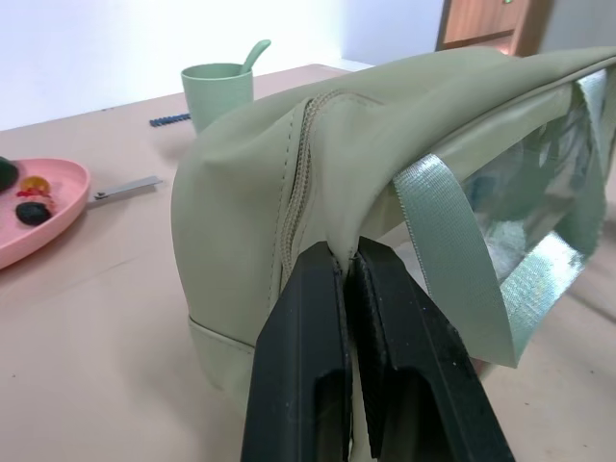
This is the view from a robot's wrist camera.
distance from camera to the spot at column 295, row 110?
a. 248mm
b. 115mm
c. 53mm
b.
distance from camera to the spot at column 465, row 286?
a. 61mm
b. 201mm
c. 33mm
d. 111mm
d.
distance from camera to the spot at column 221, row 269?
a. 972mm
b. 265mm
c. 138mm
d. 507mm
c.
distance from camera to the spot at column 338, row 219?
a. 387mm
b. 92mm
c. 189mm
b.
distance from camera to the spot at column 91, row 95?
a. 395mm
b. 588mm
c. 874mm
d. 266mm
b.
